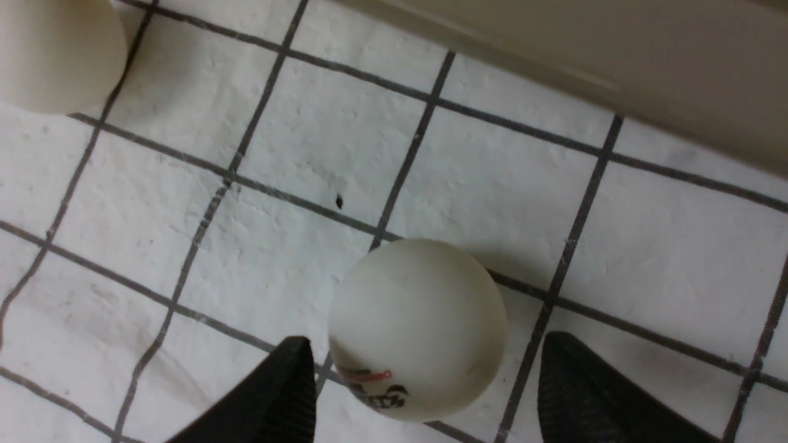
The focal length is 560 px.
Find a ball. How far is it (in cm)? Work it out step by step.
Position in the image: (417, 319)
Edge pixels: (329, 330), (506, 330)
Apparent span = 506 - 329 = 177 px
Real span ~ 3.8 cm
Depth = focal length * real span / apparent span = 560 * 3.8 / 177 = 12.0 cm
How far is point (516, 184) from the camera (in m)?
0.146
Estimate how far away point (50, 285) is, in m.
0.166
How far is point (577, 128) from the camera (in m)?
0.146
